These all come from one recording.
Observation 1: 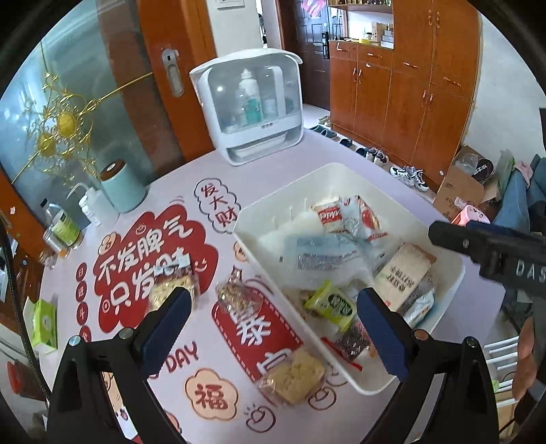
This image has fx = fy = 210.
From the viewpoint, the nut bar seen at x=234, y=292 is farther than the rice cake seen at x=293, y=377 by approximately 84 mm.
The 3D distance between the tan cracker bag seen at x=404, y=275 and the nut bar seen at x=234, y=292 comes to 254 mm.
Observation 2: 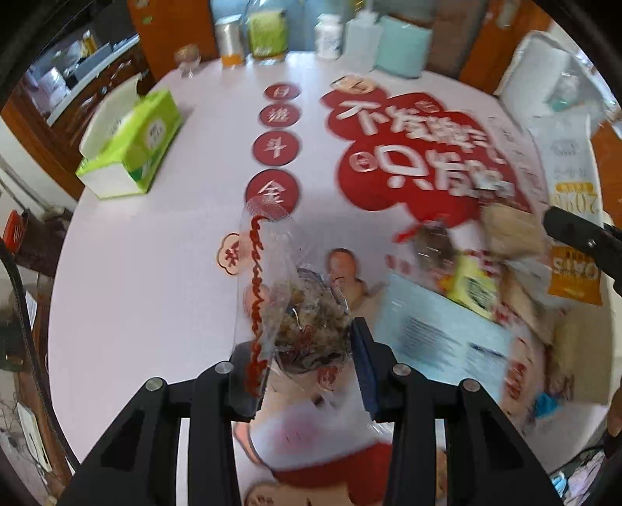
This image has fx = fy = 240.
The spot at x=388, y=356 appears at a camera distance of 86 mm.
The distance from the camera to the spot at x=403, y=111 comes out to 284 mm.
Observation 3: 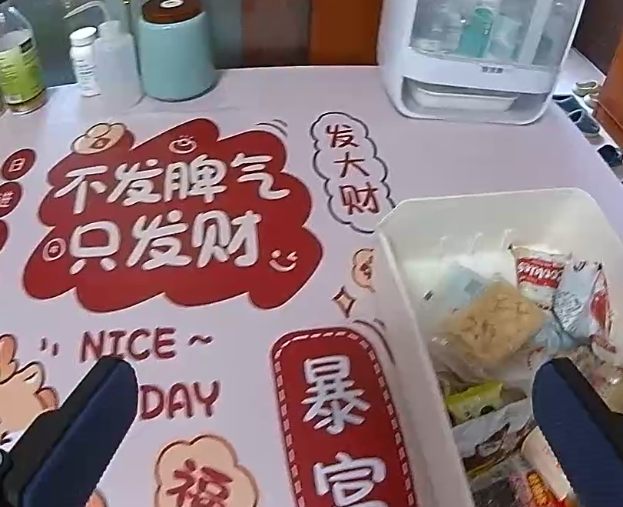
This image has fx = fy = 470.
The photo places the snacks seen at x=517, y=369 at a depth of 339 mm.
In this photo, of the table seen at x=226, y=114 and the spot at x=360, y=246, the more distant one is the table seen at x=226, y=114.
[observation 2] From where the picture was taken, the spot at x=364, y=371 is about 83 mm away.
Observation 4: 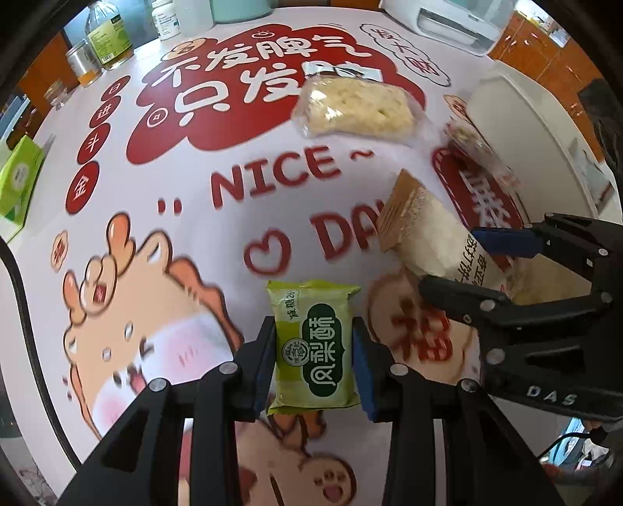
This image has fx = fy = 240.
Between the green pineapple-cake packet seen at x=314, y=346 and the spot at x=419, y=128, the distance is 208 mm.
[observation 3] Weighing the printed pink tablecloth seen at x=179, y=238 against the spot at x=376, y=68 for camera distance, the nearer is the printed pink tablecloth seen at x=179, y=238.
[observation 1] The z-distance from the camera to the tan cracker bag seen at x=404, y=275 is 252 mm.
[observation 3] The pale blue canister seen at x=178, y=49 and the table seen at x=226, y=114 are 113 mm apart.
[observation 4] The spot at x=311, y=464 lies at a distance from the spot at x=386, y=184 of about 197 mm.
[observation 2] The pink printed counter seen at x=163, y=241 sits 200 mm from the camera.
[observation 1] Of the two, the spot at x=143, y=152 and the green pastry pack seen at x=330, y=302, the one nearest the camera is the green pastry pack seen at x=330, y=302.
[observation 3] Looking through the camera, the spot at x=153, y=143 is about 569 mm away.
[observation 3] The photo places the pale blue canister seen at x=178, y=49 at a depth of 569 mm.
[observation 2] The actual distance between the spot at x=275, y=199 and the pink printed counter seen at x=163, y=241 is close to 117 mm.
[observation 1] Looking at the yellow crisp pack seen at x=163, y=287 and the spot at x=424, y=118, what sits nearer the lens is the yellow crisp pack seen at x=163, y=287.
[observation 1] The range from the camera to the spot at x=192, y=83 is 424 mm.
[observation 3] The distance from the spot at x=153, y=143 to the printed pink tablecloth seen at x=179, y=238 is 167 mm.
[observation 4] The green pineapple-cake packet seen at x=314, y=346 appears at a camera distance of 108 mm.
